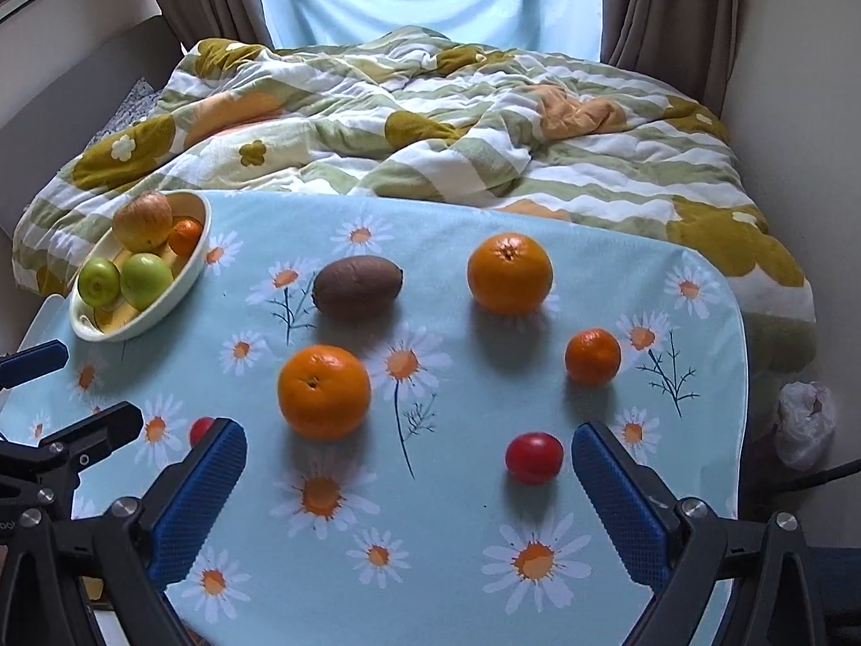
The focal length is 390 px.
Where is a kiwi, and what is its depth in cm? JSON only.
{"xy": [353, 289], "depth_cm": 26.6}
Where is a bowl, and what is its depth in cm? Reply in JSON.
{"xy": [110, 320], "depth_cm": 32.4}
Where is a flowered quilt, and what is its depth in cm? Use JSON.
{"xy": [410, 113], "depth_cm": 70.4}
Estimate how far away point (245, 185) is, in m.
0.75
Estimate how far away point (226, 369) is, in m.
0.28
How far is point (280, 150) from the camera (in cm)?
74.4
